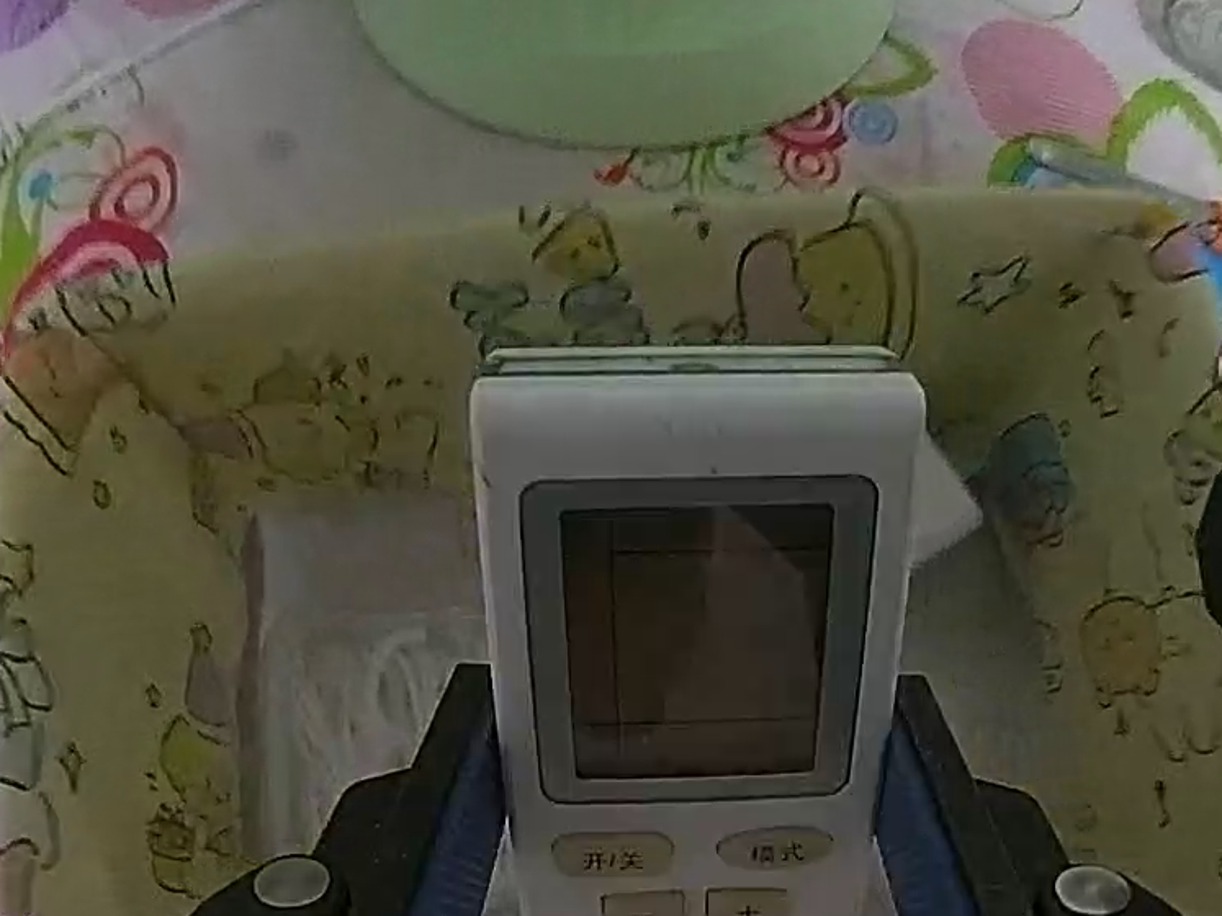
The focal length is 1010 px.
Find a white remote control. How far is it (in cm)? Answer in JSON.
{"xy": [691, 519], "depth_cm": 9.7}
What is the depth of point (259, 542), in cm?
20.3
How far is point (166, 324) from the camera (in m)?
0.14
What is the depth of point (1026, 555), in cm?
20.7
